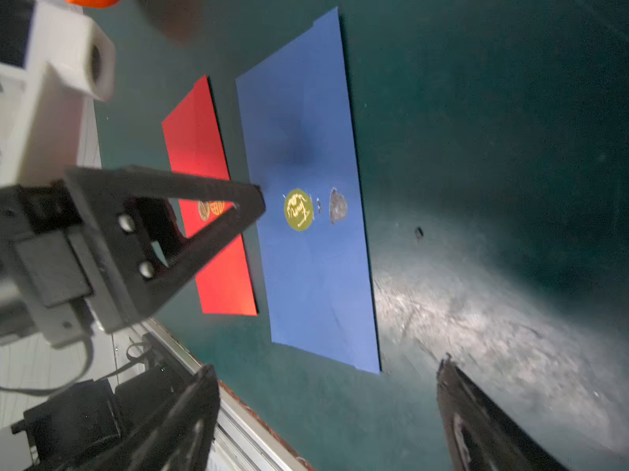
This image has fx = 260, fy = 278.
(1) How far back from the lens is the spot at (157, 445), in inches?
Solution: 2.8
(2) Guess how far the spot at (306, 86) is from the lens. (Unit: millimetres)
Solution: 184
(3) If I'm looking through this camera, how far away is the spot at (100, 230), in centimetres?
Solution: 10.5
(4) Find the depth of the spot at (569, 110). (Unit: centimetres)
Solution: 10.4
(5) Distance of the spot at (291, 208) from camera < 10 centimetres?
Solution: no
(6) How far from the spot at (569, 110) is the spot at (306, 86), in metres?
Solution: 0.144
